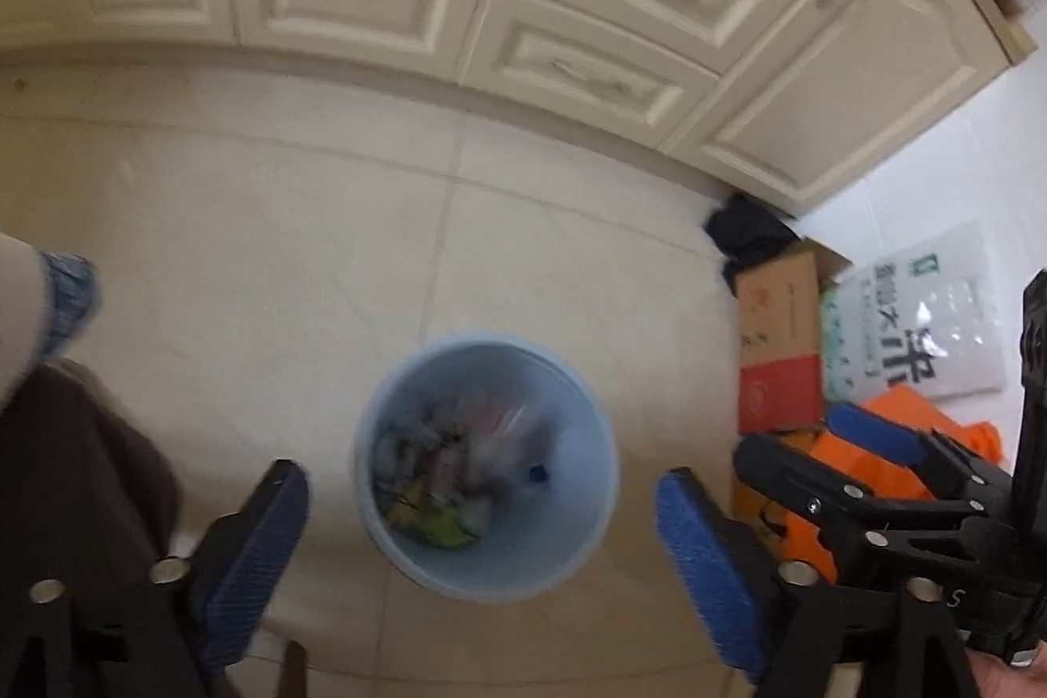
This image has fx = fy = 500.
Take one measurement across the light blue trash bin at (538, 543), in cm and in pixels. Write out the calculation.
True size ~ 22.9 cm
Opposite edges: (354, 468), (617, 468)
Apparent size = 617 - 354 = 263 px
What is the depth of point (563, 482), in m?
0.51
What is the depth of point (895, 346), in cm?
54.2
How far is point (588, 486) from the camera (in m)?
0.46
